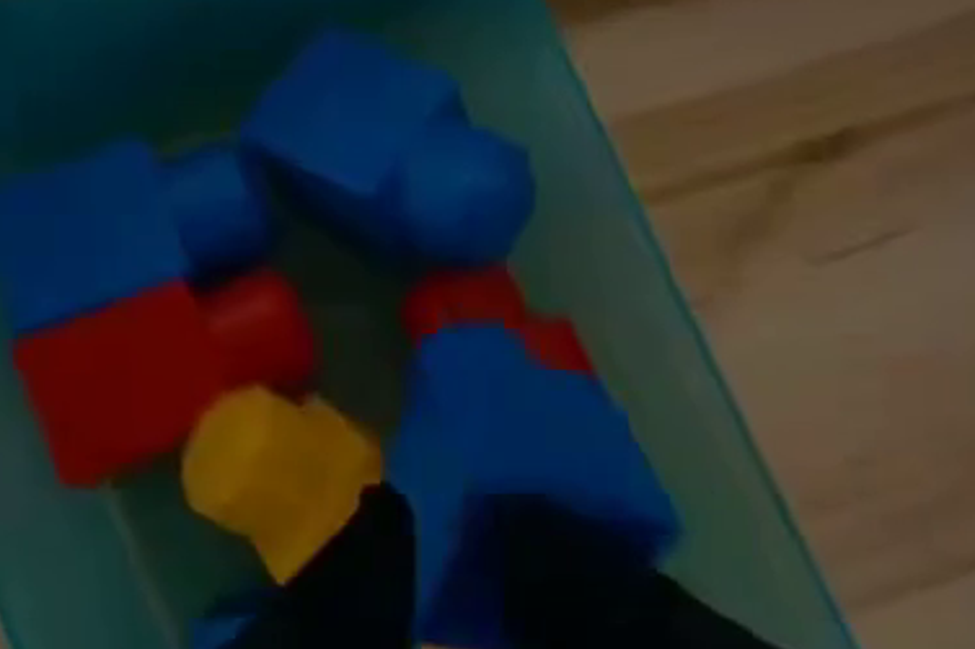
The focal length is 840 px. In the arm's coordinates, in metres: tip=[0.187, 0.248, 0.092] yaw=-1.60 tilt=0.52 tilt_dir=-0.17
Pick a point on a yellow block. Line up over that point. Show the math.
Yellow block: pixel (280, 469)
Spot straight below the gripper: (463, 533)
Gap right in the image ≈ -0.026 m
Gap up in the image ≈ 0.011 m
Image right, in the arm's axes = (cos(yaw), sin(yaw)) = (cos(-1.60), sin(-1.60)) = (-0.029, -1.000)
Image up, in the arm's axes = (-sin(yaw), cos(yaw)) = (1.000, -0.029)
Move = gap right * image right + gap up * image up = -0.026 * (-0.029, -1.000) + 0.011 * (1.000, -0.029) = (0.012, 0.026) m
Target = tip + move = (0.187, 0.248) + (0.012, 0.026) = (0.199, 0.274) m
Distance to move = sqrt(0.012^2 + 0.026^2) = 0.029 m
Lined up to begin with (within 0.02 m)? 0.029 >= 0.02, so no
